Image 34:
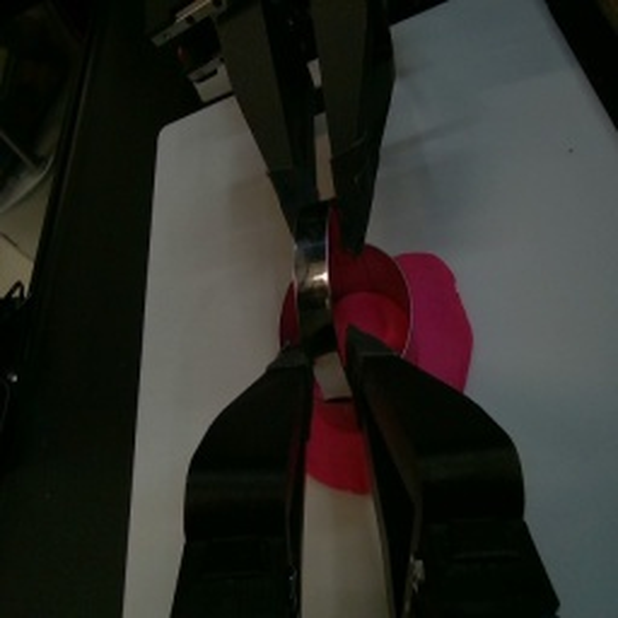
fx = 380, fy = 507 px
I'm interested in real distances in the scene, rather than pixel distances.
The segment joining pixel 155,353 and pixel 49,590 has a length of 10.4cm.
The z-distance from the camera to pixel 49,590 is 19.4cm.
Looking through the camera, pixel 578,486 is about 14.4cm away.
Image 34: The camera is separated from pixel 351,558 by 15.8cm.
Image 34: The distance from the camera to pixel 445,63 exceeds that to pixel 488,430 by 16.7cm.
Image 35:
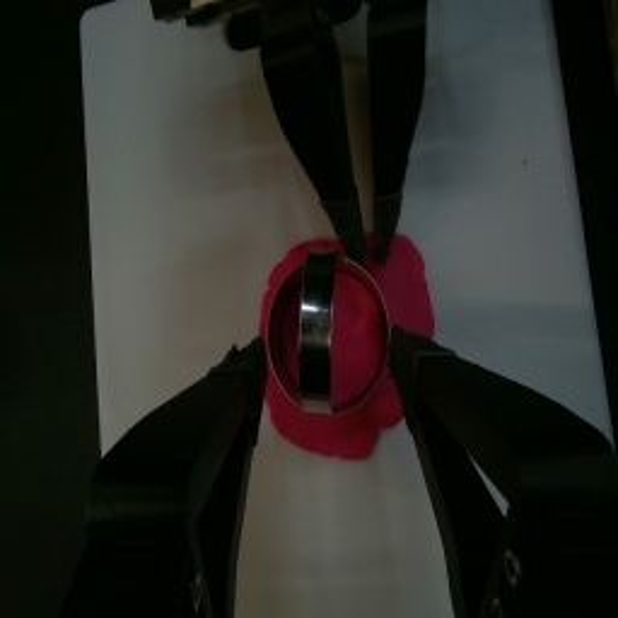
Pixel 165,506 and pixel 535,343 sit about 18.7cm from each other.
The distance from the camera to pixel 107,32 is 24.5cm.
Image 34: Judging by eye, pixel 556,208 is 18.6cm from the camera.
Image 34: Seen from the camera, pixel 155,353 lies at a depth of 22.8cm.
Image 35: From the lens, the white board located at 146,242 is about 23.1cm away.
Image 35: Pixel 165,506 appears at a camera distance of 7.0cm.
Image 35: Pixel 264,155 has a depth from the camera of 22.2cm.
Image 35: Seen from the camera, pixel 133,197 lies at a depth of 23.4cm.
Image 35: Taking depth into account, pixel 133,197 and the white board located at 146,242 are 2.4cm apart.
